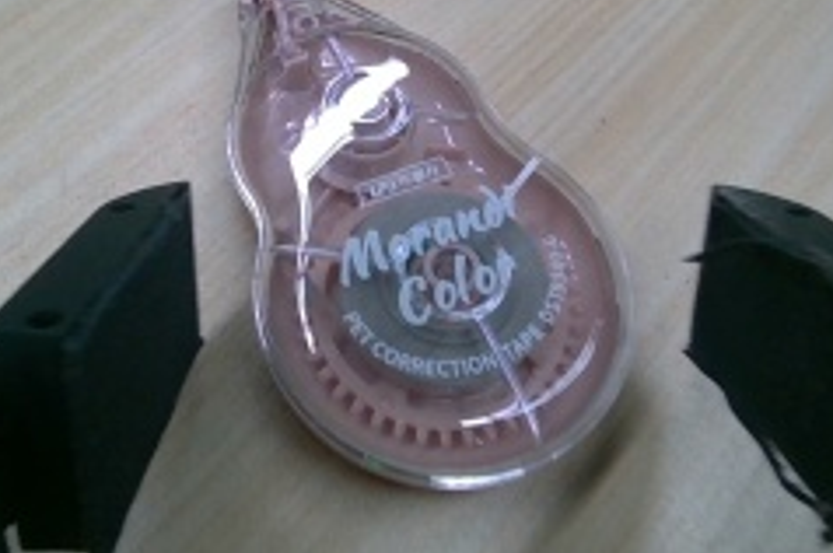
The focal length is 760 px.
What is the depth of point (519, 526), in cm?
10.1
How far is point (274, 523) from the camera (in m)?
0.099
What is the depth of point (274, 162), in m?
0.114
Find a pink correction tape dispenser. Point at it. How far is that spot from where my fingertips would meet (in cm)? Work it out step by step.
Where the fingertips would meet: at (446, 246), depth ≈ 11.4 cm
Pink correction tape dispenser: at (439, 302), depth ≈ 10.0 cm
Forward = object depth − fingertip depth = 10.0 − 11.4 = -1.4 cm
Right of the fingertips ≈ -0.2 cm
Down from the fingertips ≈ 0.6 cm
Straight-line distance = √(forward² + right² + down²) = √((-1.4)² + (-0.2)² + 0.6²) = 1.5 cm
